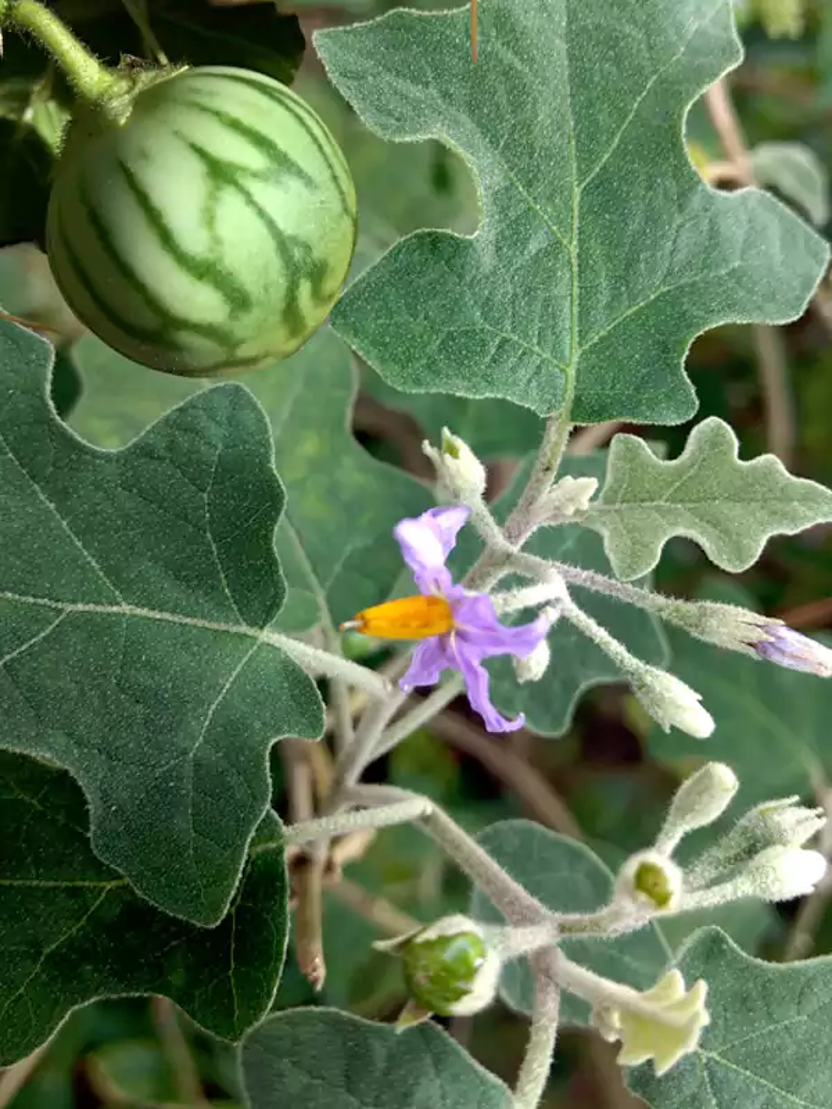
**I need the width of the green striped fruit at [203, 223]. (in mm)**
29 mm

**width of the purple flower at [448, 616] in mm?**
23 mm

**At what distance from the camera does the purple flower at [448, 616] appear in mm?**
178 mm

